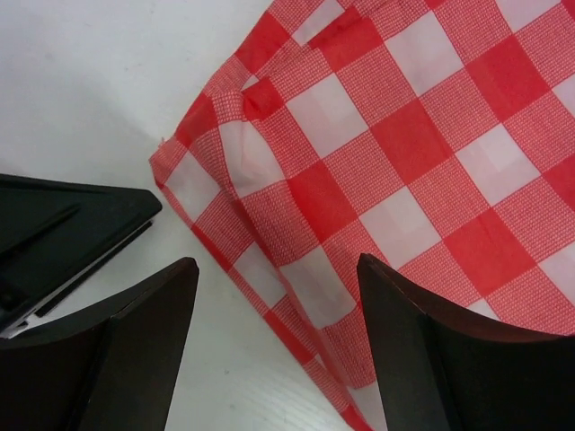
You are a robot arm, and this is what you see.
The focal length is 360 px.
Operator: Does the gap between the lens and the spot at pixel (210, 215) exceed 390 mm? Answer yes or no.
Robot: no
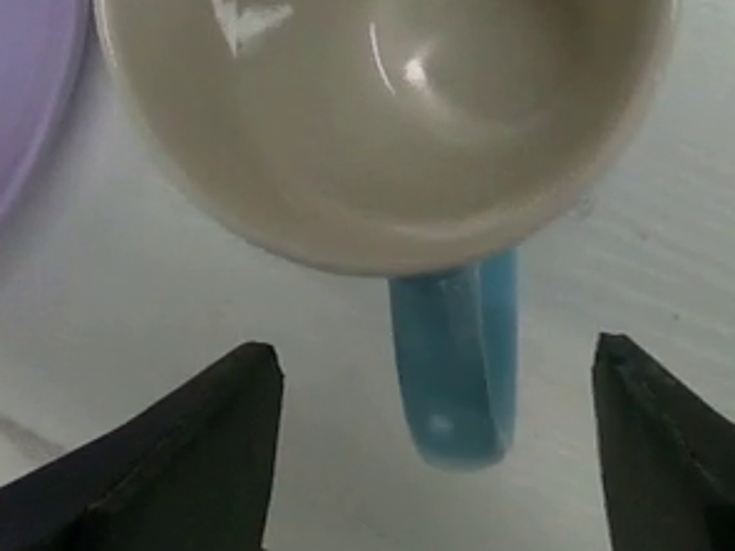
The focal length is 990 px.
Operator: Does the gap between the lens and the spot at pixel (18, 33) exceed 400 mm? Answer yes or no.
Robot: no
